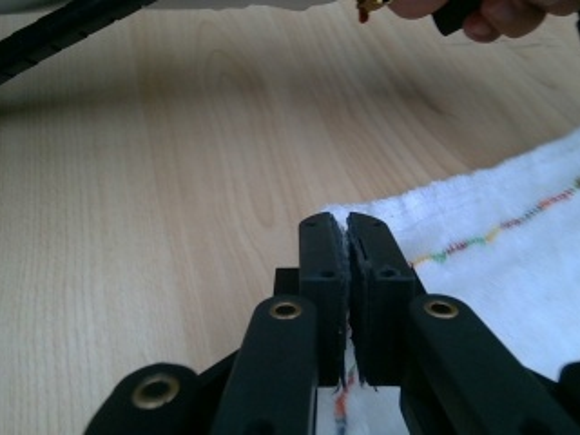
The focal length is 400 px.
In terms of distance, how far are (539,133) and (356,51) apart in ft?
0.417

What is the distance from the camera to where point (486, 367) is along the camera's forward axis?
5.4 cm

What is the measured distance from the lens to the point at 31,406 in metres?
0.128

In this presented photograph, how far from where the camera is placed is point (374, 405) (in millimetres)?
125

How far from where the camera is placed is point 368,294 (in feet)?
0.252

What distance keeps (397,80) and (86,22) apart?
17.3cm

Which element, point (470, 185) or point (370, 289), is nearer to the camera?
point (370, 289)

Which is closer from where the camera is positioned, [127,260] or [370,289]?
[370,289]

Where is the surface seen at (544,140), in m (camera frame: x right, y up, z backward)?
(0.157, 0.048, -0.235)

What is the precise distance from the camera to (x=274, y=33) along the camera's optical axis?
0.254 m

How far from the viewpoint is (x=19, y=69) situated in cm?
17.5

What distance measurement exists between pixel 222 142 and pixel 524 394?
17.3 centimetres

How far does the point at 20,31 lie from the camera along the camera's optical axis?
0.168 meters

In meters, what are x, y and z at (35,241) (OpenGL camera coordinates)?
(-0.099, -0.010, -0.157)

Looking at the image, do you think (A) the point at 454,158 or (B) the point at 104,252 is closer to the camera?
(B) the point at 104,252

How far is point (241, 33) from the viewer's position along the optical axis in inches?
9.79

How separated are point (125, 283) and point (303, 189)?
87 mm
